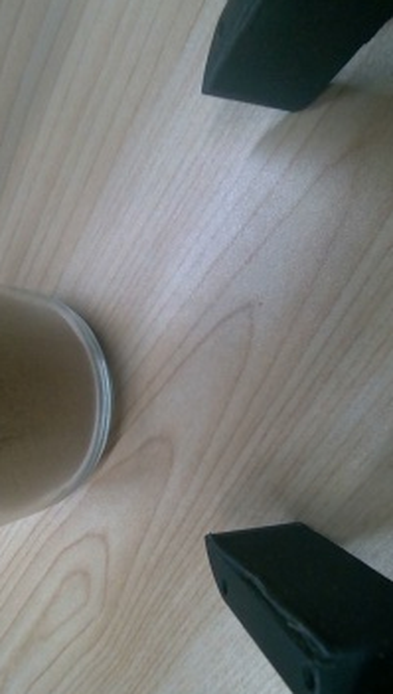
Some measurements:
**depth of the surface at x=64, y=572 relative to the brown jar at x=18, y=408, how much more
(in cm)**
3.4 centimeters.

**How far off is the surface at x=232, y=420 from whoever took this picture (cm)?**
9.3 centimeters.

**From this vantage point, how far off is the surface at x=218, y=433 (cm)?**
9.4 centimeters.

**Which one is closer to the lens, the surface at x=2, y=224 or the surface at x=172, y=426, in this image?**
The surface at x=172, y=426.

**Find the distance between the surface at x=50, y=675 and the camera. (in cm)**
11.4 centimeters.

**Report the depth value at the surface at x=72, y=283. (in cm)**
11.3 centimeters.

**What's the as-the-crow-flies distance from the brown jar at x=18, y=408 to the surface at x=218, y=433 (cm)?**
4.2 centimeters.

